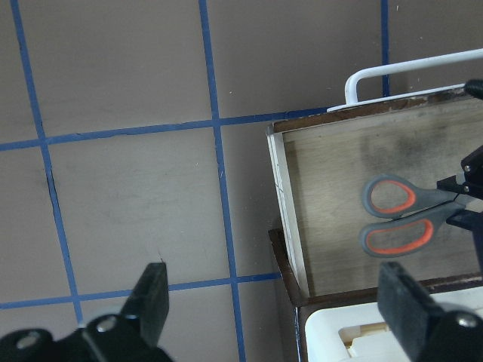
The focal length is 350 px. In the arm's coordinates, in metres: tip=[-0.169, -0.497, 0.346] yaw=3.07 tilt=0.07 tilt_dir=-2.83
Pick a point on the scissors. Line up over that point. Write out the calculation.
Scissors: at (432, 207)
Spot straight below the gripper: (245, 163)
Error right in the image ≈ 0.167 m
Error up in the image ≈ -0.021 m
Image right, in the arm's axes = (cos(yaw), sin(yaw)) = (cos(3.07), sin(3.07)) = (-0.997, 0.072)
Image up, in the arm's axes = (-sin(yaw), cos(yaw)) = (-0.072, -0.997)
Move = error right × image right + error up × image up = 0.167 × (-0.997, 0.072) + (-0.021) × (-0.072, -0.997) = (-0.165, 0.033) m
Target = tip + move = (-0.169, -0.497) + (-0.165, 0.033) = (-0.334, -0.464) m
Distance to move = √((-0.165)² + 0.033²) = 0.168 m
Lined up before moving (within 0.02 m)? 0.168 ≥ 0.02, so no
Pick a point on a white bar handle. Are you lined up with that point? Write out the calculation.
White bar handle: at (472, 54)
Spot straight below the gripper: (245, 163)
Error right in the image ≈ 0.216 m
Error up in the image ≈ 0.121 m
Image right, in the arm's axes = (cos(yaw), sin(yaw)) = (cos(3.07), sin(3.07)) = (-0.997, 0.072)
Image up, in the arm's axes = (-sin(yaw), cos(yaw)) = (-0.072, -0.997)
Move = error right × image right + error up × image up = 0.216 × (-0.997, 0.072) + 0.121 × (-0.072, -0.997) = (-0.224, -0.105) m
Target = tip + move = (-0.169, -0.497) + (-0.224, -0.105) = (-0.393, -0.602) m
Distance to move = √((-0.224)² + (-0.105)²) = 0.247 m
Lined up (within 0.02 m)? 0.247 ≥ 0.02, so no
